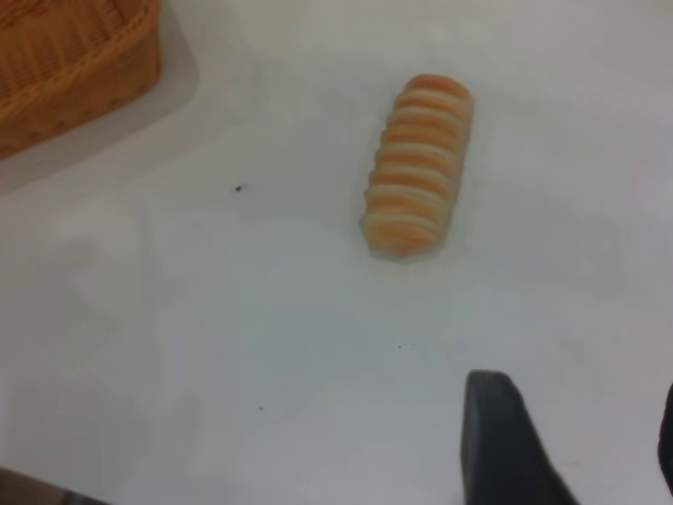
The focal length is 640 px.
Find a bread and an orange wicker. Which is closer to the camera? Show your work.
Bread: at (414, 179), depth ≈ 44.9 cm
Orange wicker: at (78, 58), depth ≈ 52.2 cm
Depths: 44.9 < 52.2
Closer to the camera: bread
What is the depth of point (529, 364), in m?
0.433
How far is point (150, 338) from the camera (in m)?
0.469
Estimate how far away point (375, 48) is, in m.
0.547
